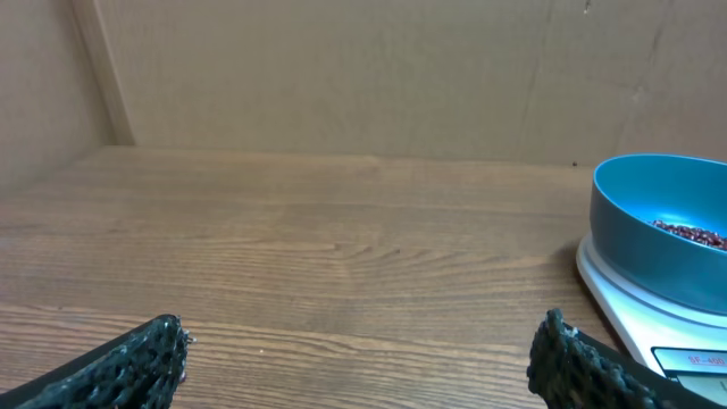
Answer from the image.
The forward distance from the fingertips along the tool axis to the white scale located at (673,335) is thirteen centimetres.
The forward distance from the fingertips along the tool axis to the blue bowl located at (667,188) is twenty-six centimetres.
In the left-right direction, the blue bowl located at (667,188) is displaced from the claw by thirty centimetres to the right.
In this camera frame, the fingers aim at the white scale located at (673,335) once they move down.
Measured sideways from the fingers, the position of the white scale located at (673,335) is twenty-three centimetres to the right.
